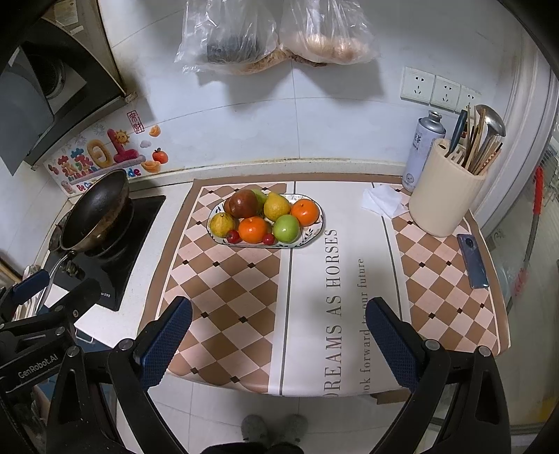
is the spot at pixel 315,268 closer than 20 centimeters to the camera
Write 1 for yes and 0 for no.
0
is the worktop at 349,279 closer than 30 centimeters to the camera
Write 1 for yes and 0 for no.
0
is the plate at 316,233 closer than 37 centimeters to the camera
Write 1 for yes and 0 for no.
0
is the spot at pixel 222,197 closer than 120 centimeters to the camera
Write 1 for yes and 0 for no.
1
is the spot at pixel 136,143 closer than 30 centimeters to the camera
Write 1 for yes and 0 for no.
0
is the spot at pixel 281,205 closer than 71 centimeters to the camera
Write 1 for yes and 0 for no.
1
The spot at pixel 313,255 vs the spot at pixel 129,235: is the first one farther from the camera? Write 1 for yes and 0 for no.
0
